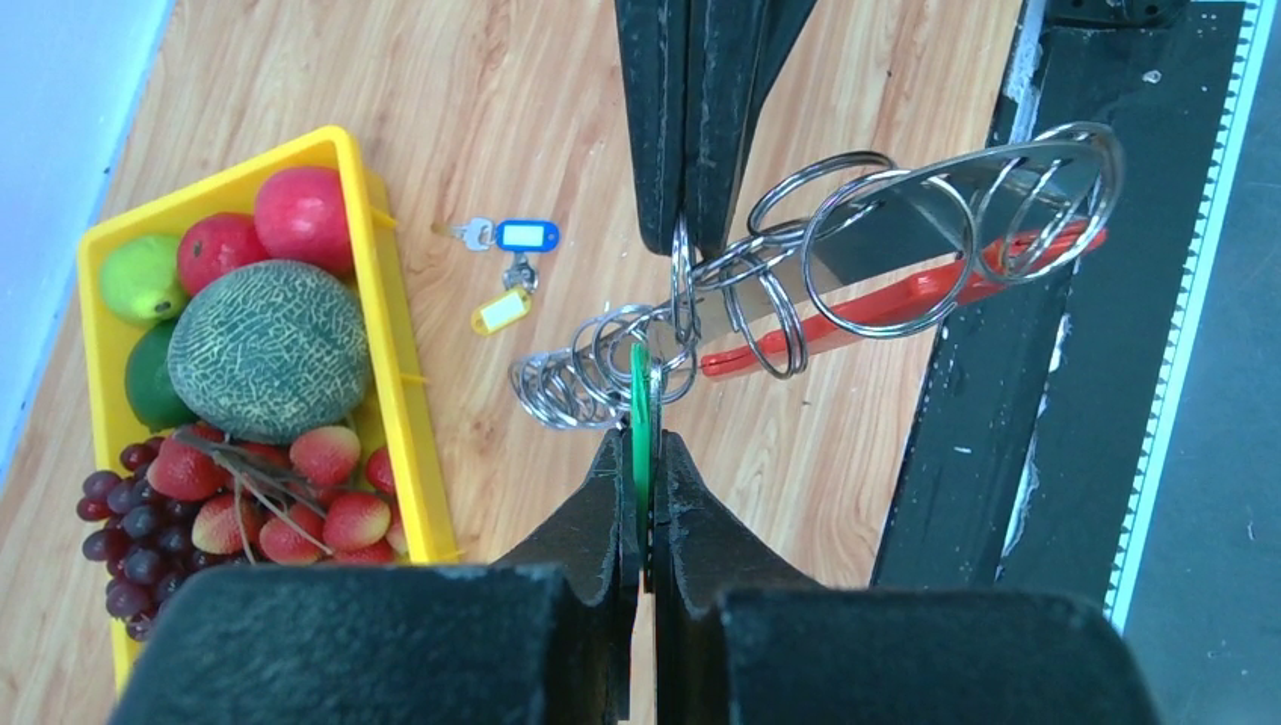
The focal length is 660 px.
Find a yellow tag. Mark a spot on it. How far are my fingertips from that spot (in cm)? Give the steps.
Where the fingertips would meet: pixel (646, 445), depth: about 14.9 cm
Yellow tag: pixel (505, 308), depth: about 46.7 cm
Ahead = object depth - fingertip depth = 46.7 - 14.9 = 31.8 cm
Right of the fingertips: about -10.4 cm
Down from the fingertips: about -6.0 cm
Straight-line distance = sqrt(ahead^2 + right^2 + down^2) = sqrt(31.8^2 + (-10.4)^2 + (-6.0)^2) = 34.0 cm
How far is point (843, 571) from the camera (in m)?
0.396
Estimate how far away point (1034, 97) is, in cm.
40.5
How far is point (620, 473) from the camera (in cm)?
11.4
